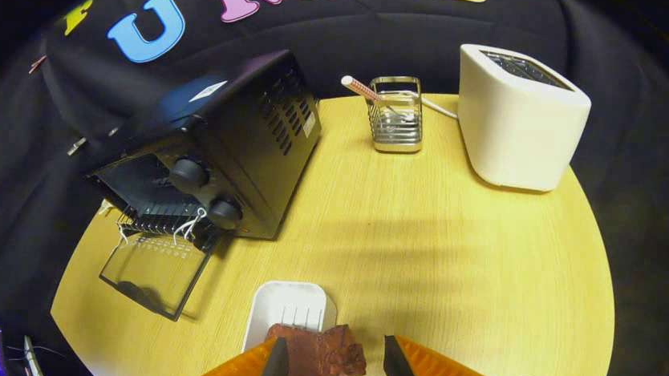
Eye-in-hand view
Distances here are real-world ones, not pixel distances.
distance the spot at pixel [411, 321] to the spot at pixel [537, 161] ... 249 millimeters
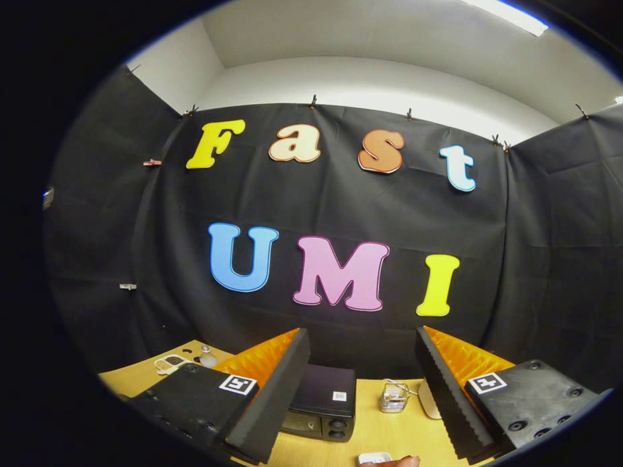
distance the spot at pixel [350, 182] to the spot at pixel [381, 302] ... 560 millimeters
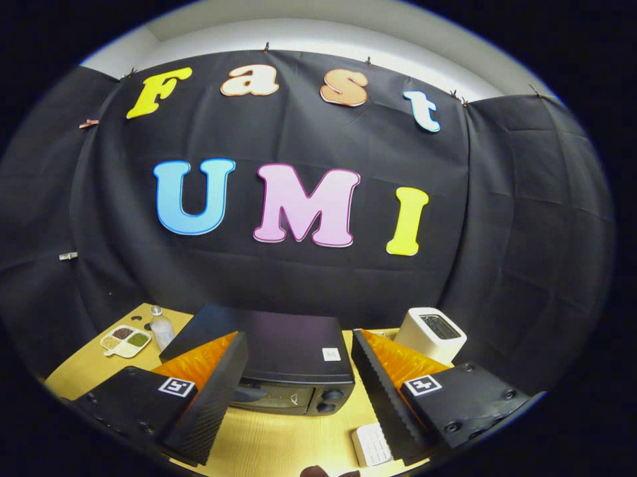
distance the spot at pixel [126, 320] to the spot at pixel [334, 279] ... 838 millimeters
